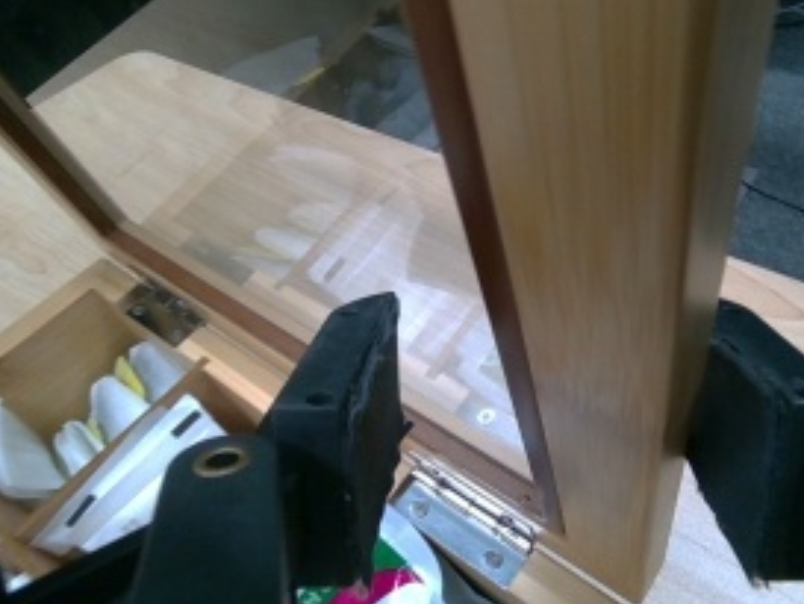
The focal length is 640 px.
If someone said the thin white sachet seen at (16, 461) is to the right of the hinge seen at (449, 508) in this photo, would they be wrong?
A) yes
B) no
A
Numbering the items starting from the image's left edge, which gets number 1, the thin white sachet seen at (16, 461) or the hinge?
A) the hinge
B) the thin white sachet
B
